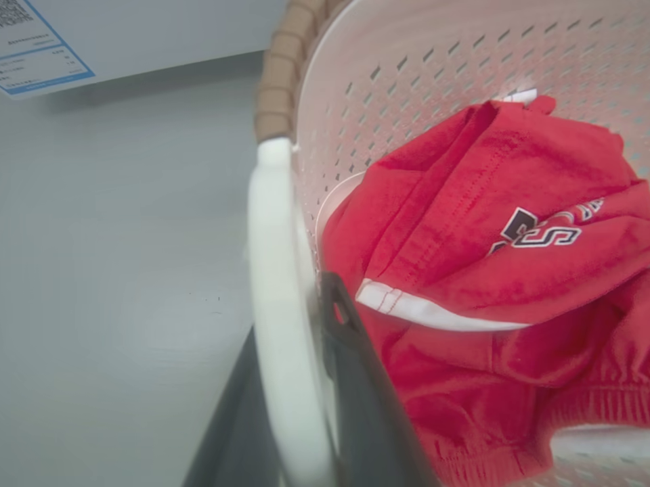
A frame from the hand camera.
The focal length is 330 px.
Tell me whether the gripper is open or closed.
The gripper looks at least partly open, with its fingers on either side of the white part of the rim.
How far are the red garment seen at (x=490, y=168) and the point at (x=479, y=191) from each other? Answer in cm. Tell me briefly.
I get 1.4 centimetres.
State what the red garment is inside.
The red garment is inside a pale basket with small slots in its side.
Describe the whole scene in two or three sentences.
A pale basket with small slots in its side and a white and tan rim holds a bunched-up red garment with white trim and lettering. Dark gripper fingers reach in at the basket's rim from the bottom of the view. The surface to the left is plain grey, with part of a white object bearing a printed label in the upper left corner.
